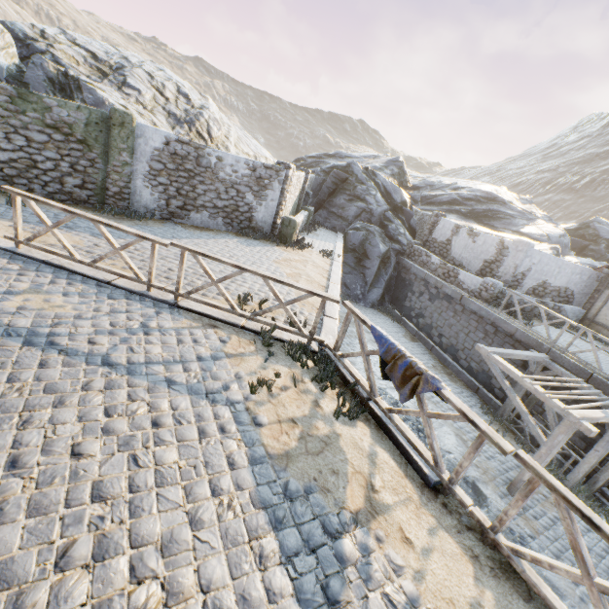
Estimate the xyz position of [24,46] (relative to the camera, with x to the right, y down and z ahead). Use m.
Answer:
(-12.07, -11.16, 13.32)

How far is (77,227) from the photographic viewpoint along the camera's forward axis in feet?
28.2

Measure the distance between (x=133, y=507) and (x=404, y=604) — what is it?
2.64 metres

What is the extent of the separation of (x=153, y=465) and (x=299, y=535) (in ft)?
5.51

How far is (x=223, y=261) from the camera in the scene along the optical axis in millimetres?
5997

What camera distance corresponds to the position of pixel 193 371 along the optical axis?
4.81 meters

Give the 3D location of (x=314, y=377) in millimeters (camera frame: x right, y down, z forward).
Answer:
(172, 1224, 5221)

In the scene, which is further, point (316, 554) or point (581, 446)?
point (581, 446)

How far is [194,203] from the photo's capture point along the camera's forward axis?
1194 centimetres

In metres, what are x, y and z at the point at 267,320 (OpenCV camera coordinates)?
(-0.77, 0.32, 6.42)

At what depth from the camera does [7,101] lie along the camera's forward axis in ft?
28.1

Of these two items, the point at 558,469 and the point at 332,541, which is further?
the point at 558,469

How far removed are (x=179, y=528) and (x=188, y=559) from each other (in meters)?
0.27

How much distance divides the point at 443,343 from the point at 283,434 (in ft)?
45.3

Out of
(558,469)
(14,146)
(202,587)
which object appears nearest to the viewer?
(202,587)

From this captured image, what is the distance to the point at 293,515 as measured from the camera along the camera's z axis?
3.29 metres

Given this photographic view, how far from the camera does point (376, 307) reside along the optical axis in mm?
19516

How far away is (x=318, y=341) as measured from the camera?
638 cm

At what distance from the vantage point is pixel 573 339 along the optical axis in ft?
36.2

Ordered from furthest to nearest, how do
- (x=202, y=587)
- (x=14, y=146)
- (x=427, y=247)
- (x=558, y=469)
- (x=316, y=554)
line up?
(x=427, y=247)
(x=558, y=469)
(x=14, y=146)
(x=316, y=554)
(x=202, y=587)

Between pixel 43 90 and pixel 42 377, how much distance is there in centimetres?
1225

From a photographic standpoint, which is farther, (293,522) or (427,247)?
(427,247)

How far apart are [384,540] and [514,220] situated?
3113 centimetres
